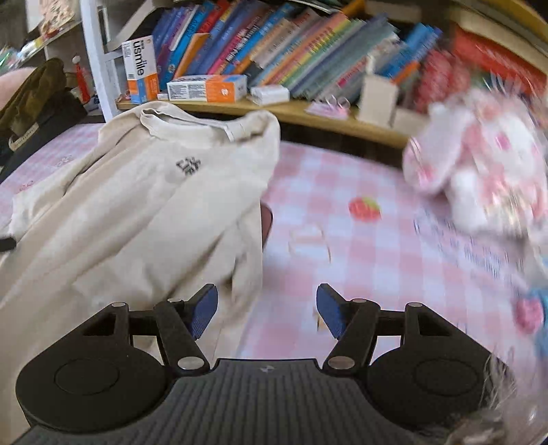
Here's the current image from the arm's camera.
Input: Ranking the point at x=431, y=254 and the point at x=128, y=55 by distance from the camera, which comes out farther?
Output: point at x=128, y=55
Input: Ranking the point at x=228, y=264 and the point at x=201, y=134 by distance from the camera, which comes out farther?
Output: point at x=201, y=134
Input: Ranking the point at x=226, y=10 and the point at x=222, y=311 by distance from the camera, which comes out farther?
Output: point at x=226, y=10
